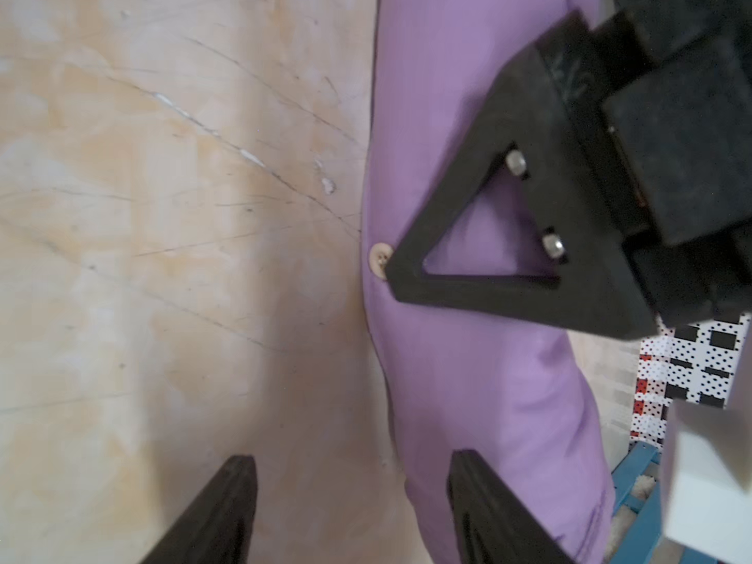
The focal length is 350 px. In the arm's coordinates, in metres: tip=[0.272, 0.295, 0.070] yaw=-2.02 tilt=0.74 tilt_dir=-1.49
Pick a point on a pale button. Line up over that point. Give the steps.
Pale button: pixel (382, 252)
Spot straight below the gripper: (259, 403)
Offset right in the image ≈ 0.041 m
Offset up in the image ≈ 0.058 m
Image right, in the arm's axes = (cos(yaw), sin(yaw)) = (cos(-2.02), sin(-2.02)) = (-0.434, -0.901)
Image up, in the arm's axes = (-sin(yaw), cos(yaw)) = (0.901, -0.434)
Move = offset right · image right + offset up · image up = 0.041 · (-0.434, -0.901) + 0.058 · (0.901, -0.434) = (0.034, -0.062) m
Goal = tip + move = (0.272, 0.295) + (0.034, -0.062) = (0.306, 0.233) m
Distance to move = √(0.034² + (-0.062)²) = 0.071 m
Lined up to begin with (within 0.02 m)? 0.071 ≥ 0.02, so no
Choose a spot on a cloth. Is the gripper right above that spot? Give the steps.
Cloth: pixel (489, 387)
Spot straight below the gripper: (259, 403)
Offset right in the image ≈ 0.058 m
Offset up in the image ≈ 0.013 m
Image right, in the arm's axes = (cos(yaw), sin(yaw)) = (cos(-2.02), sin(-2.02)) = (-0.434, -0.901)
Image up, in the arm's axes = (-sin(yaw), cos(yaw)) = (0.901, -0.434)
Move = offset right · image right + offset up · image up = 0.058 · (-0.434, -0.901) + 0.013 · (0.901, -0.434) = (-0.013, -0.058) m
Goal = tip + move = (0.272, 0.295) + (-0.013, -0.058) = (0.259, 0.237) m
Distance to move = √((-0.013)² + (-0.058)²) = 0.059 m
Lined up (within 0.02 m)? 0.059 ≥ 0.02, so no
